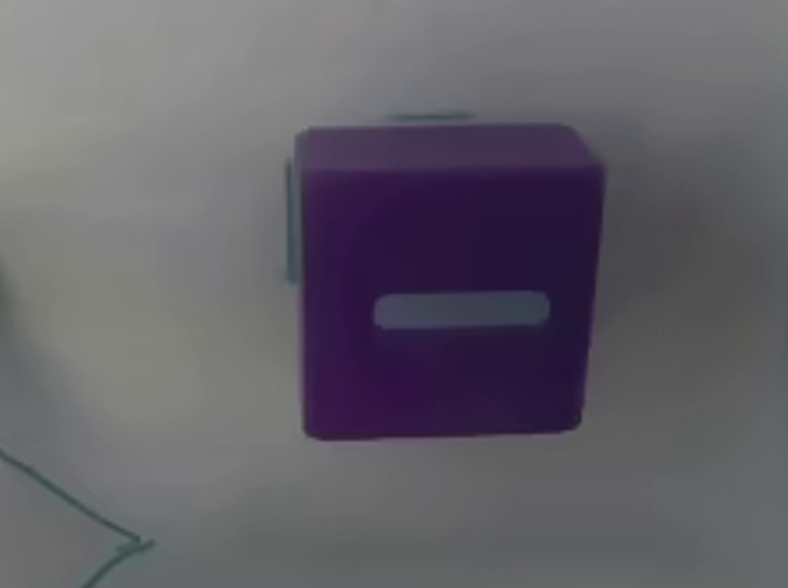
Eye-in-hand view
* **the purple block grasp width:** 29mm
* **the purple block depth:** 110mm
